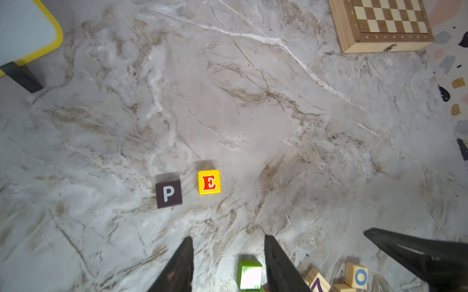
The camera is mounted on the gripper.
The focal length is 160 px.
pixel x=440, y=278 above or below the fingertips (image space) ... Below
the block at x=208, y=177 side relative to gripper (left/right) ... Left
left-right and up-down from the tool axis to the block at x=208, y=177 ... 3.0 cm left, 3.9 cm down
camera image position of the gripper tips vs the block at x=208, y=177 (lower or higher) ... Lower
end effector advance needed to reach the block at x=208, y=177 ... 11.8 cm
